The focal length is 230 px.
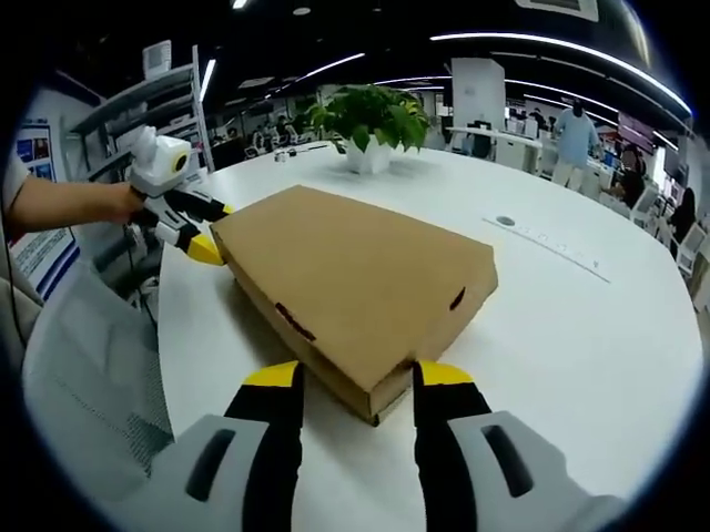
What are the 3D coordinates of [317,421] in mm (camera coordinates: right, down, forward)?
(-31, 129, 155)

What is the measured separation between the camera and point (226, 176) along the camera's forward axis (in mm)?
1051

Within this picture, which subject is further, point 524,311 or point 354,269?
point 524,311

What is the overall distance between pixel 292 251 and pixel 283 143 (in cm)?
582.2

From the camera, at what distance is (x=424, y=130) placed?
596mm

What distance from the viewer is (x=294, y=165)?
0.944m

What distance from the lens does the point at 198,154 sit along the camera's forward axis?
5.639 ft

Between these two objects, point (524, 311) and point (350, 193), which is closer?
point (524, 311)

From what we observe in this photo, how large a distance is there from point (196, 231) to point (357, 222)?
0.576 feet

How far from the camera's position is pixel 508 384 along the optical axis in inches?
6.14

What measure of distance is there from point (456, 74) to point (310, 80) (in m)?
3.850

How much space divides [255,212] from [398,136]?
0.511 metres

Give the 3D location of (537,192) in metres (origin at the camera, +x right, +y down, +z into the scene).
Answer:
(0.553, -0.213, 0.533)

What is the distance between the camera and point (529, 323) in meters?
0.204

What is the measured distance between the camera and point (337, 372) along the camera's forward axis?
0.339 ft

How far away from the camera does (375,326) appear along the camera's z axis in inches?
4.56

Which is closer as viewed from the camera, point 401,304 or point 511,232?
point 401,304
